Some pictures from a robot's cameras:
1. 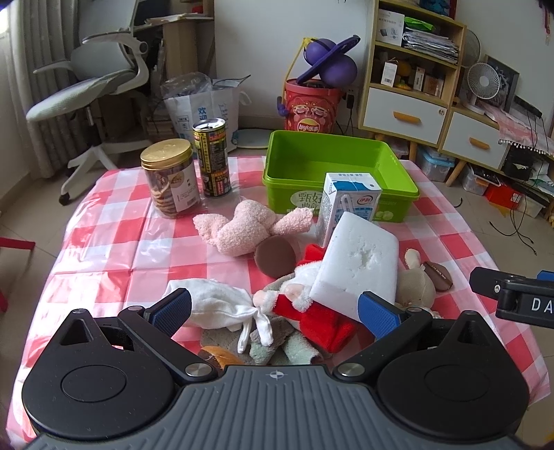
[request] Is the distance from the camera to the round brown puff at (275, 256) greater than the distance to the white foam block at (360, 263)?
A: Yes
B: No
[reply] A
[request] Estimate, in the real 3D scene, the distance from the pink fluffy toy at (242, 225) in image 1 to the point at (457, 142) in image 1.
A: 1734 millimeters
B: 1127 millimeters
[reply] B
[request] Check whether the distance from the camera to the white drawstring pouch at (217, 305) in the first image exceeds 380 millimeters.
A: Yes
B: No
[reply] B
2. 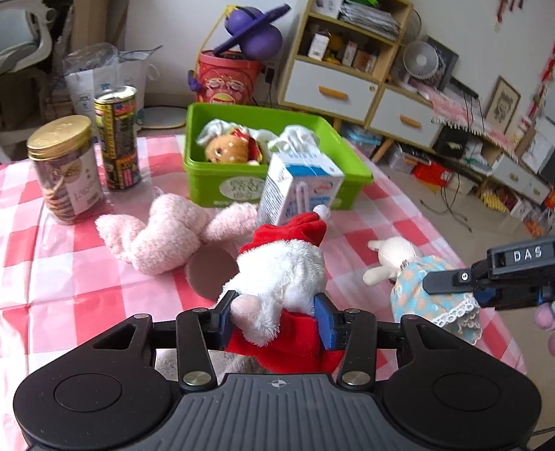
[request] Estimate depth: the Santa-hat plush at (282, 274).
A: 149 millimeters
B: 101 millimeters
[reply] A
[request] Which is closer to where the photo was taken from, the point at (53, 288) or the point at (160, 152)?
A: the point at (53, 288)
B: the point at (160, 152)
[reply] A
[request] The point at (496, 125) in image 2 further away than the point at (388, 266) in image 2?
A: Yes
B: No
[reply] A
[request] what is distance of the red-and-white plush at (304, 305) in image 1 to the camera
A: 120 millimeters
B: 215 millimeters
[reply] B
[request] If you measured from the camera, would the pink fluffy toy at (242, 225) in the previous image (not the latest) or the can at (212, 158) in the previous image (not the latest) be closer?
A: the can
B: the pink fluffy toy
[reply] B
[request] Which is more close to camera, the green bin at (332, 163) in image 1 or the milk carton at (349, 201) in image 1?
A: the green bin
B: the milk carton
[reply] B
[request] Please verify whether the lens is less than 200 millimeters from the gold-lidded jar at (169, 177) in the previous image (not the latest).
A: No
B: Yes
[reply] A
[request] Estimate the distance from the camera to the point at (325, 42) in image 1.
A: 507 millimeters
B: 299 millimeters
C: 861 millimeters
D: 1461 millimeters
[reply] C
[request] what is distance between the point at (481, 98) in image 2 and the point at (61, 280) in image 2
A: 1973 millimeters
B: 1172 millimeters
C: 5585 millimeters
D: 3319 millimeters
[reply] A
